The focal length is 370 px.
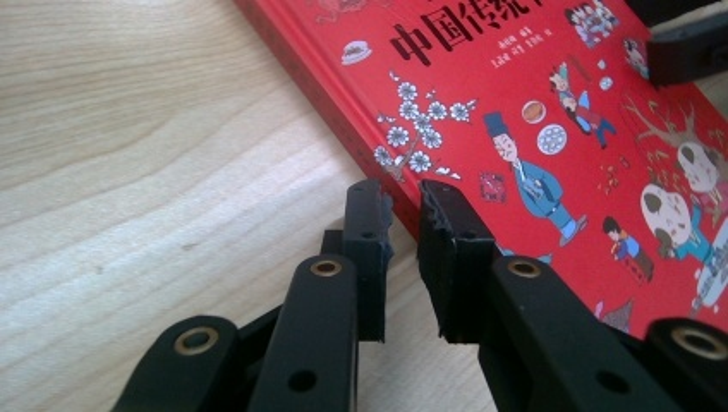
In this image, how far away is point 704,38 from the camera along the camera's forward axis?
5.44 inches

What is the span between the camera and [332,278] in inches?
2.61

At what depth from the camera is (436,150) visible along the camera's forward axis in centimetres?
10.8

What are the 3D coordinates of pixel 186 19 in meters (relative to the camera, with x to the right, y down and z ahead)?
(-0.055, -0.058, 0.115)

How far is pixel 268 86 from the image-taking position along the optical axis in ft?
0.387

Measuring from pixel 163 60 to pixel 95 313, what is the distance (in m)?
0.072

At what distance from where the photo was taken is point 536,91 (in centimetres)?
13.8

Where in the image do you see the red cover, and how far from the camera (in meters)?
[517,103], 0.131 meters

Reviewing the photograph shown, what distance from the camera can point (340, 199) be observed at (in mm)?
115

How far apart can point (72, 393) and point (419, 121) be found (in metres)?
0.107

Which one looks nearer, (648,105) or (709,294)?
(709,294)

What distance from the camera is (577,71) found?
15.4cm

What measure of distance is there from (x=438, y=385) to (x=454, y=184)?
0.189ft

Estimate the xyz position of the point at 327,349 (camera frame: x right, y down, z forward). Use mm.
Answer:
(-5, 20, 52)

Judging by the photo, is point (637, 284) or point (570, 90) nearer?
point (637, 284)

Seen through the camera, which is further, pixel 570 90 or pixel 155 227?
pixel 570 90

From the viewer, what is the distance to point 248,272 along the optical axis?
0.324 ft

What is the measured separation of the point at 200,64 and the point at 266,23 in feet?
0.081
